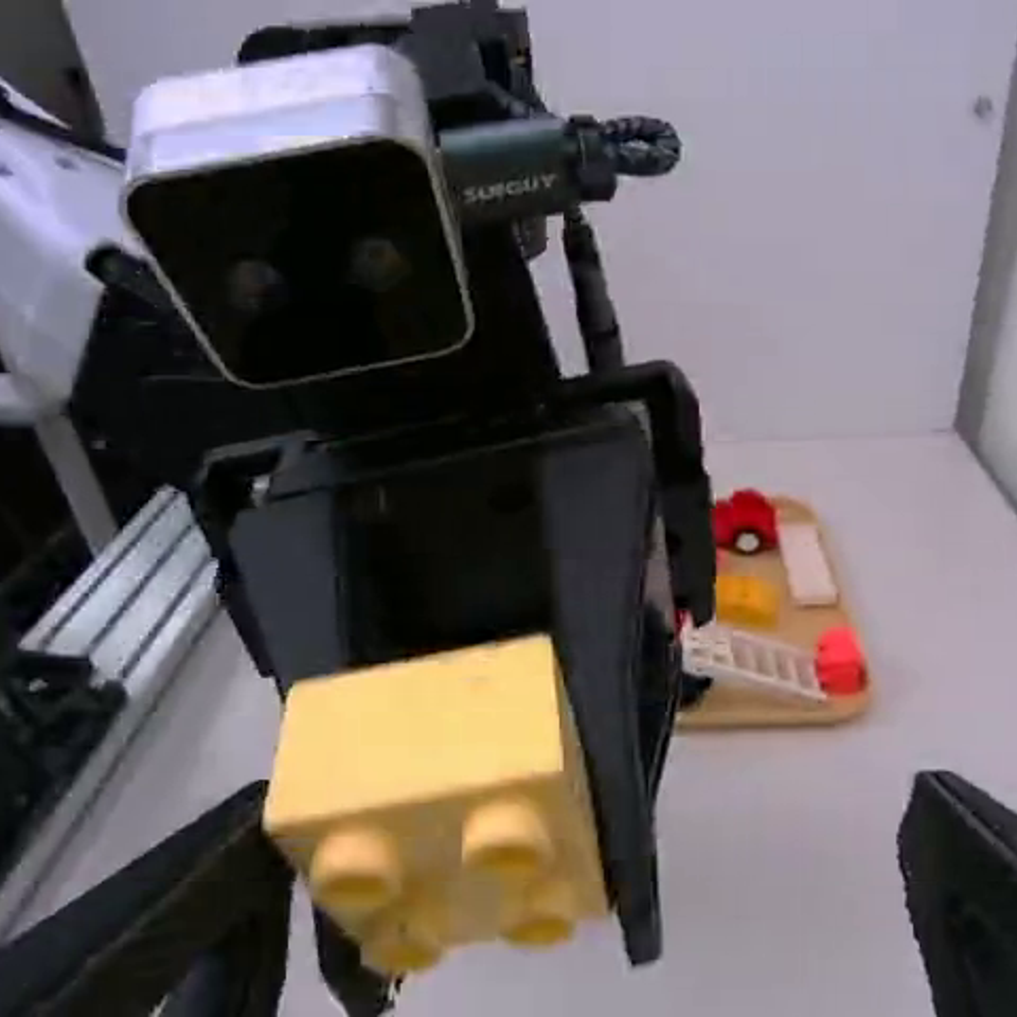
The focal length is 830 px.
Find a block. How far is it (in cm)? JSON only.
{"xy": [431, 810], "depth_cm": 8.5}
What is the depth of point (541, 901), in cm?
9.3
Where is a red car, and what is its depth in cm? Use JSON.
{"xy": [740, 518], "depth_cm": 69.9}
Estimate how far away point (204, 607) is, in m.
0.646
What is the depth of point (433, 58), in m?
0.121
